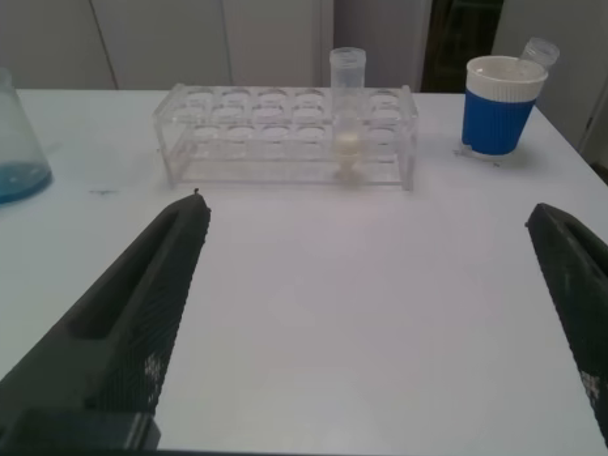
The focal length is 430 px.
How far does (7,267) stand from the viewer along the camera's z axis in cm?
34.8

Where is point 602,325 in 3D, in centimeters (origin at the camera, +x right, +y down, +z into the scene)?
(6.3, 2.1, 8.5)

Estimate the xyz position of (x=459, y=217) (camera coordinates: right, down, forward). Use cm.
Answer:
(14.0, -0.9, 37.1)

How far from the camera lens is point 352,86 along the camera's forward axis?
37.1 centimetres

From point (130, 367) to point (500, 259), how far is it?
12.20 inches

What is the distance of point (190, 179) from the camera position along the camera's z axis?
0.434 m

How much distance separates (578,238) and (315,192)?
31.3 centimetres

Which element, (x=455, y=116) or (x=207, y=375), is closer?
(x=207, y=375)

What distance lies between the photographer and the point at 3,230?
0.384 m

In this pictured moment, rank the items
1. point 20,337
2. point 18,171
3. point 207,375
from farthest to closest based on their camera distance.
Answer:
point 18,171 → point 20,337 → point 207,375

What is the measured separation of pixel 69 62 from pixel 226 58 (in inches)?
18.97

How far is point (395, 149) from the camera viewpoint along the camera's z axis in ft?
1.316

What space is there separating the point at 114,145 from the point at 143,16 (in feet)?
3.288

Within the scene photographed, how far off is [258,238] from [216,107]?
5.82 inches

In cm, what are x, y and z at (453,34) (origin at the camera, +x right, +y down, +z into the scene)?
(96.4, -124.9, 267.4)

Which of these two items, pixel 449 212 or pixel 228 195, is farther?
pixel 228 195

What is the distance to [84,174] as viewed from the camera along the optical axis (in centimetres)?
45.0

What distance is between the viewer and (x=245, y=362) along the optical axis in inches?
10.59

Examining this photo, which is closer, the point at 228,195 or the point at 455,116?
the point at 228,195

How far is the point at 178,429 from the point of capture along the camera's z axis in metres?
0.239

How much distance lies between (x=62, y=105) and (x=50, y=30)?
0.912m

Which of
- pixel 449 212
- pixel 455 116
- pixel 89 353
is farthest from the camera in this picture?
pixel 455 116

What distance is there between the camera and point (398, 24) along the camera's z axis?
1.125 m
